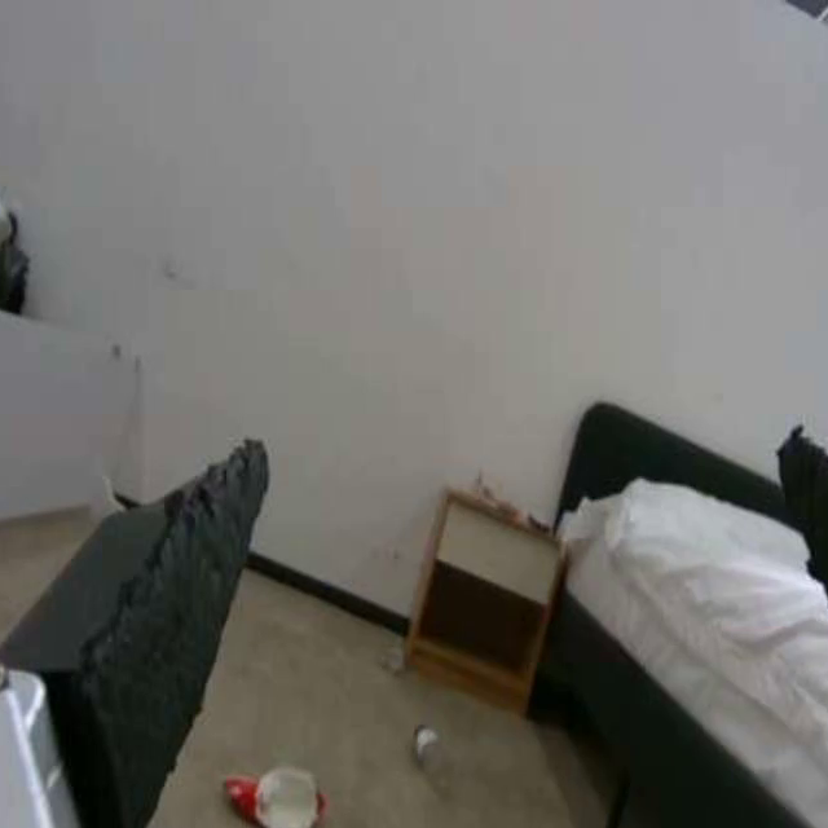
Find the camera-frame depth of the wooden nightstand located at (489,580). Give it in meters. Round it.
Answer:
1.94
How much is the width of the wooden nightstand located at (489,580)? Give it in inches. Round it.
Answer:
16
